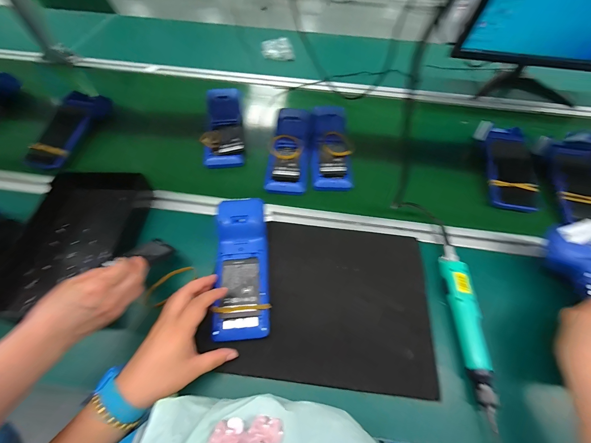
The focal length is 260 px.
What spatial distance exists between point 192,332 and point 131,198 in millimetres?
315

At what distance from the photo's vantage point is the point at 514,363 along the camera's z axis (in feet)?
1.408

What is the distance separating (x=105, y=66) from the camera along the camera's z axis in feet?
2.520

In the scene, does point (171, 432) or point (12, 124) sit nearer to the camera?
point (171, 432)

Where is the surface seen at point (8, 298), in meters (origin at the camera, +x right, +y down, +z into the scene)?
(-0.437, 0.118, 0.404)

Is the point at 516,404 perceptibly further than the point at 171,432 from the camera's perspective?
Yes

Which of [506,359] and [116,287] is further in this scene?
[506,359]

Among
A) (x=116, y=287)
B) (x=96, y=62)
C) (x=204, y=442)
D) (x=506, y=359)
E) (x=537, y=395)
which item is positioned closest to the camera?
(x=204, y=442)

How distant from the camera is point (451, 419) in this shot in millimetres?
352

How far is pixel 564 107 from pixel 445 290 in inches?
27.44

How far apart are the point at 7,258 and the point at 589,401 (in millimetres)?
792

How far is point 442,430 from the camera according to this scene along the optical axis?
345mm

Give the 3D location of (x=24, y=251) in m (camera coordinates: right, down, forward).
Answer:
(-0.436, 0.049, 0.426)

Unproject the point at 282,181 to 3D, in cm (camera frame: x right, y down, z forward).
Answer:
(-2.6, -8.0, 52.9)

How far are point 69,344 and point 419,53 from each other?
975 mm

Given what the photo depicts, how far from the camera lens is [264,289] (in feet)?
1.336

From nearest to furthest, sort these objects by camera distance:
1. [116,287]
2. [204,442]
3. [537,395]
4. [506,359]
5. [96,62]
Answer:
[204,442] → [116,287] → [537,395] → [506,359] → [96,62]

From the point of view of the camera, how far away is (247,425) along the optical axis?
0.933ft

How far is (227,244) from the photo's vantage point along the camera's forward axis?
0.437m

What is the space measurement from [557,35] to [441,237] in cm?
63.3

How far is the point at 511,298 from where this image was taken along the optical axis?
0.470 meters

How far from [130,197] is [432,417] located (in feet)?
1.988

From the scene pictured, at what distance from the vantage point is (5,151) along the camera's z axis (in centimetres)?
66.3
